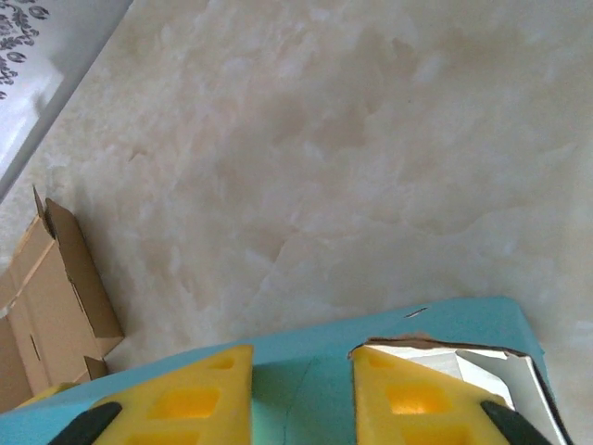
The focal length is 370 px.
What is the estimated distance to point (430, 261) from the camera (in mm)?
195

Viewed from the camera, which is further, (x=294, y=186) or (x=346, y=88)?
(x=294, y=186)

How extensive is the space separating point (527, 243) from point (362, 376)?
13.8 cm

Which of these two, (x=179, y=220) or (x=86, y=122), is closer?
(x=179, y=220)

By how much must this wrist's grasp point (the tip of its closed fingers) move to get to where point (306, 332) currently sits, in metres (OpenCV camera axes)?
(0.005, 0.032, 0.139)

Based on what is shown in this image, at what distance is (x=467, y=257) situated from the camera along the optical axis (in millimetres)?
185

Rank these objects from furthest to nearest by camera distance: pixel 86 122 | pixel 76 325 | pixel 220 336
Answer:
pixel 76 325 > pixel 86 122 > pixel 220 336

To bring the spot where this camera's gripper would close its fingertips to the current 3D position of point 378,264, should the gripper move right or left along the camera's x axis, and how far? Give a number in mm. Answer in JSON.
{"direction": "right", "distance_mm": 47}

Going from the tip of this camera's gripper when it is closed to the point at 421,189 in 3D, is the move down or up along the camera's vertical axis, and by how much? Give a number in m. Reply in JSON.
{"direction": "up", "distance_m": 0.055}

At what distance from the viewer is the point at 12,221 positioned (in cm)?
49.3

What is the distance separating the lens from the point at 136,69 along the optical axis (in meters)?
0.321

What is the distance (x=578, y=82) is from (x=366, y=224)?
11.7cm

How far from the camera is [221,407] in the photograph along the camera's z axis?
2.48 inches

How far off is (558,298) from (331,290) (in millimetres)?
118

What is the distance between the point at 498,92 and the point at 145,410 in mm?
191

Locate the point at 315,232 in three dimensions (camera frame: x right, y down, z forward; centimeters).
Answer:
(1.2, 0.4, 23.3)

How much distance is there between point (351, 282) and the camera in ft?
0.727

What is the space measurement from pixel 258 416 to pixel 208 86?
250 mm

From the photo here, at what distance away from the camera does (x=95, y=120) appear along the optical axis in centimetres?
36.3

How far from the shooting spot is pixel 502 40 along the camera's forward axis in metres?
0.170

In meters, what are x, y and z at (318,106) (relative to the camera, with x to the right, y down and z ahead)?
(0.013, -0.074, 0.225)

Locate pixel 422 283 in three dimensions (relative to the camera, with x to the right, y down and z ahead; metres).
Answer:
(0.068, 0.031, 0.198)

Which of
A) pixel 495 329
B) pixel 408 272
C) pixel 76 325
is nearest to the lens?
pixel 495 329

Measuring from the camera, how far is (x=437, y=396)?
69mm

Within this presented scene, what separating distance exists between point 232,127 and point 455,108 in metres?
0.152

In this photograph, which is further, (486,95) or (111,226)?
(111,226)

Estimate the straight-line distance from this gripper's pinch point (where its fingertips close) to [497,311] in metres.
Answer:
0.112
